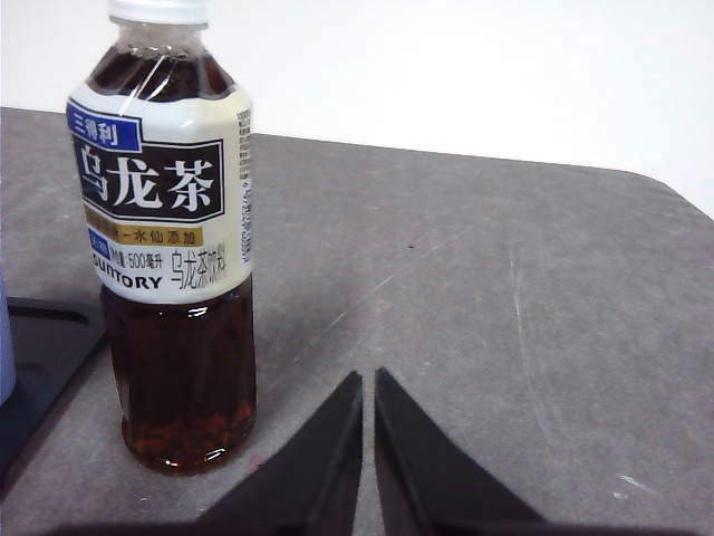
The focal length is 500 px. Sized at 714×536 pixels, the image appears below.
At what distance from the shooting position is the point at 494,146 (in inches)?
27.19

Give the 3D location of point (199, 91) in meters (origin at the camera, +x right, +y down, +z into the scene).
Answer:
(-0.054, -0.057, 0.164)

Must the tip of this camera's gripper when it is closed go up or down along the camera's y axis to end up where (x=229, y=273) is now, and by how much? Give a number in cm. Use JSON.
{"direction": "up", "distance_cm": 2.7}

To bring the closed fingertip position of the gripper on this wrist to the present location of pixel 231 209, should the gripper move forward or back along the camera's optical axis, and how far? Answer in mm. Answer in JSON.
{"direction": "forward", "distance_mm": 59}

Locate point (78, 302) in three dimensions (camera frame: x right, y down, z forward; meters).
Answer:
(-0.191, 0.024, 0.337)

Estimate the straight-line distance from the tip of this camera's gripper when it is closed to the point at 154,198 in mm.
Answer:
98

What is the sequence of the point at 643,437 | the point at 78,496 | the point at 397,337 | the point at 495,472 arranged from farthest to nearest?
1. the point at 397,337
2. the point at 643,437
3. the point at 495,472
4. the point at 78,496

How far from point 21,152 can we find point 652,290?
25.40 inches

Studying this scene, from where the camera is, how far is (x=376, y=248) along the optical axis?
17.63 inches

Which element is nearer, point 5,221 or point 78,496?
point 78,496

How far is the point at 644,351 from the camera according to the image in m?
0.361

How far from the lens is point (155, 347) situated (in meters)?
0.199

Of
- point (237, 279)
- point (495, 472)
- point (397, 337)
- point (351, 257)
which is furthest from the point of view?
point (351, 257)

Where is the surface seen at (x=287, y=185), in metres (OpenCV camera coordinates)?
(-0.086, -0.087, 0.547)

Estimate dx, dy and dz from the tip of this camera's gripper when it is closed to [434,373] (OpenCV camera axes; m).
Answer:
(0.042, 0.038, 0.193)

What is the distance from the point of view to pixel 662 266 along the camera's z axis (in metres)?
0.479

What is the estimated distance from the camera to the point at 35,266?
0.366 metres

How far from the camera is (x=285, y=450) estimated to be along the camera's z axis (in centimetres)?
8.4

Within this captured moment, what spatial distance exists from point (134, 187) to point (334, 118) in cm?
53.9

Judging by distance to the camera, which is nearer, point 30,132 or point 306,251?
point 306,251

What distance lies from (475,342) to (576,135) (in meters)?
0.452

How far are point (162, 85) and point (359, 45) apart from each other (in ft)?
1.697

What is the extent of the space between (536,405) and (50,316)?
0.305 meters

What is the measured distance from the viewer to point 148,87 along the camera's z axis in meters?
0.158

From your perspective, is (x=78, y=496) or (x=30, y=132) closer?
(x=78, y=496)

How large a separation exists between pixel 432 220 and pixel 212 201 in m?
0.361

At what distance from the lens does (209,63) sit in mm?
173
